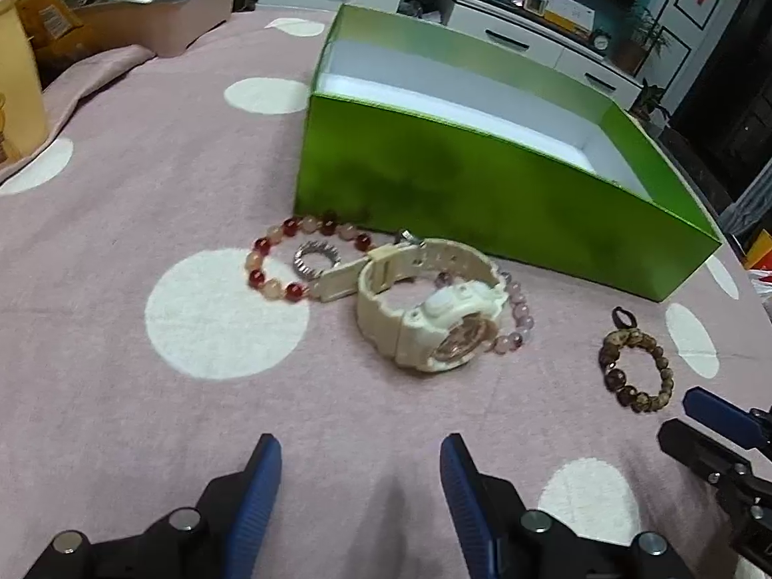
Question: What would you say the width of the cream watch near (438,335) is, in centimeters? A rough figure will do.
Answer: 6 centimeters.

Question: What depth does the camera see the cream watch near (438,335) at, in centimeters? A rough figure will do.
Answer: 15 centimeters.

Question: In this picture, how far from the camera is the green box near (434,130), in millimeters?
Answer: 157 millimeters.

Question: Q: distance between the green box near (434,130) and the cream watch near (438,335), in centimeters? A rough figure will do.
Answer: 9 centimeters.

